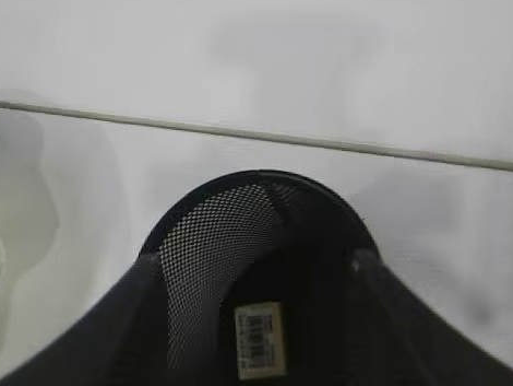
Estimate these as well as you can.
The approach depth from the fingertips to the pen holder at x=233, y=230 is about nine centimetres.
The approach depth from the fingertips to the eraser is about nine centimetres.
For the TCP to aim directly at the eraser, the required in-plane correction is one centimetre right and eleven centimetres down.
